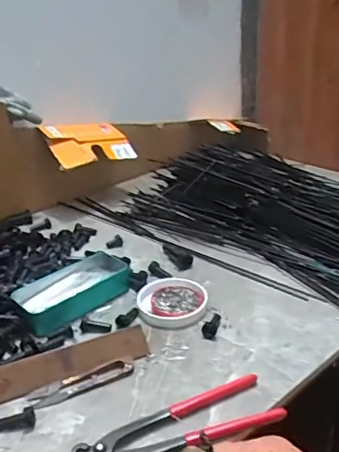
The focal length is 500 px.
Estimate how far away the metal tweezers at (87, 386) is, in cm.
52.5
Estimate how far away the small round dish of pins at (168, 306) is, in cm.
63.9
